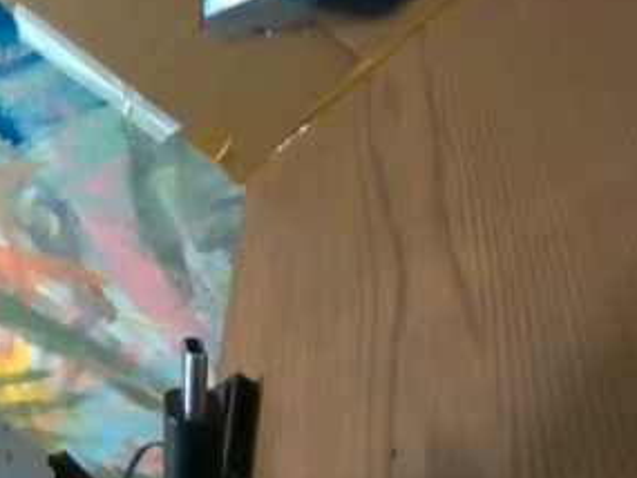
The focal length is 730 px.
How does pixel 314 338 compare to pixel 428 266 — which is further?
pixel 314 338

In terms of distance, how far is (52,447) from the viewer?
4.333 feet

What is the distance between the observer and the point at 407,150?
2.130 ft

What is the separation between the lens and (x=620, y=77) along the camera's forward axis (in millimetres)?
507

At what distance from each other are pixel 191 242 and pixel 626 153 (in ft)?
2.101

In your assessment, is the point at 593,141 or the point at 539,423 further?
the point at 593,141

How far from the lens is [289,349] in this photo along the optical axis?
0.599 metres

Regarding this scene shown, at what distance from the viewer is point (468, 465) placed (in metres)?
0.402

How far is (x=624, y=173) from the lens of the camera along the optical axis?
452 millimetres

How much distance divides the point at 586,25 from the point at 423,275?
0.213 meters

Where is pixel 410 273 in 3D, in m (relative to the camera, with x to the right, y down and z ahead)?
(0.062, 0.025, 0.541)

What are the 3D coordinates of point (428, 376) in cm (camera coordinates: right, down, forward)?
(6.5, 8.5, 46.6)

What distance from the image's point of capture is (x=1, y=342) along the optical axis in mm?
1134

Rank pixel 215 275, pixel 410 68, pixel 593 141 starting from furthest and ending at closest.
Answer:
pixel 215 275 → pixel 410 68 → pixel 593 141

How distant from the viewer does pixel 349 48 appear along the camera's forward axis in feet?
2.640

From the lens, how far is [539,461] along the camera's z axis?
37.4 cm

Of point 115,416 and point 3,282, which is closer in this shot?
point 3,282

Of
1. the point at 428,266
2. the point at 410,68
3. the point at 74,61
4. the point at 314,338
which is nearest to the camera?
the point at 428,266

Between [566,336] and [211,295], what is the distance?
0.706 m

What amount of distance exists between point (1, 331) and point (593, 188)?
959 millimetres

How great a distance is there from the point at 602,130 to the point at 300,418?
0.271m

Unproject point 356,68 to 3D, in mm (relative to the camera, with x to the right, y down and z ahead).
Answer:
(36, -184, 818)

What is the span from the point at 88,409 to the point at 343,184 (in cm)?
77.6
